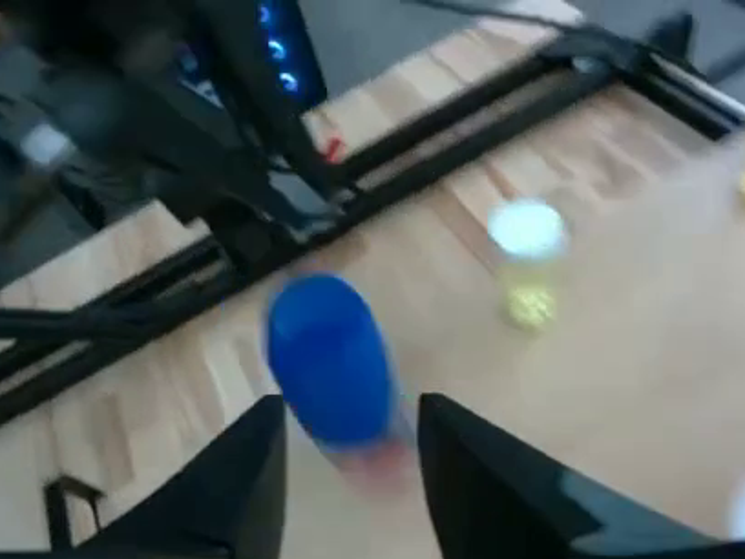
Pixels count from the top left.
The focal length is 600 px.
Query: For a 10 millimetres opening, is the white cap near (524,225) narrow enough?
A) Yes
B) No
Result: B)
Query: Give me the depth of the white cap near (524,225).
A) 795 millimetres
B) 1474 millimetres
C) 429 millimetres
D) 231 millimetres
Result: D)
